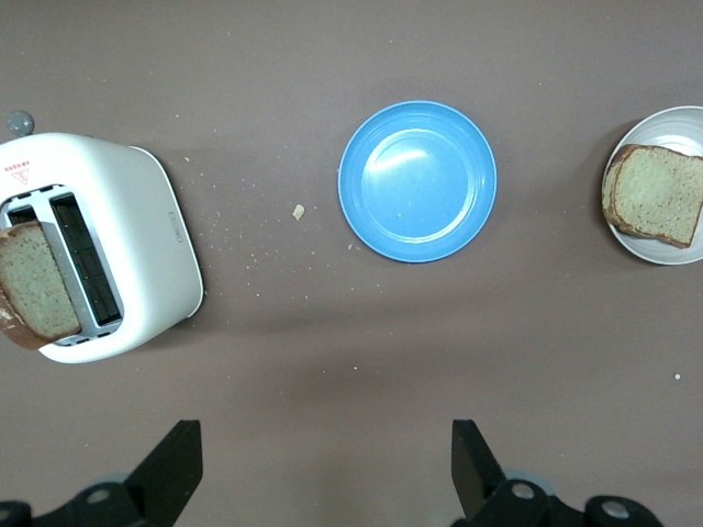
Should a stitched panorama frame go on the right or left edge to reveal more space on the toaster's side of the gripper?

left

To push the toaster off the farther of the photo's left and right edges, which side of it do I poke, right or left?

left

